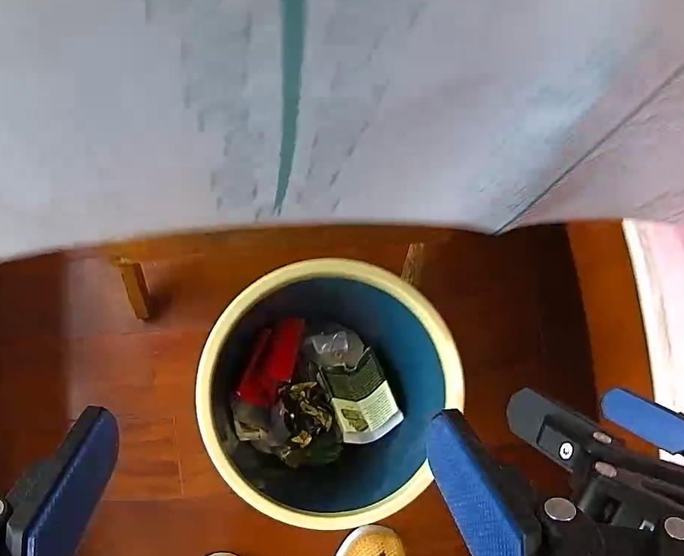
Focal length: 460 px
* **the spot at pixel <491, 549> range from camera:** 8 cm.
* **the spot at pixel <5, 430> z distance from camera:** 51 cm.
* **camera range to the spot at pixel <135, 500>:** 54 cm.
* **the spot at pixel <79, 324> distance from lens:** 58 cm.
* **closer one (the spot at pixel <347, 33>, the spot at pixel <28, 411>):** The spot at pixel <347, 33>.
* **depth reading for the spot at pixel <58, 83>:** 6 cm.
* **real distance the spot at pixel <79, 324> to the spot at pixel <135, 500>:** 27 cm.
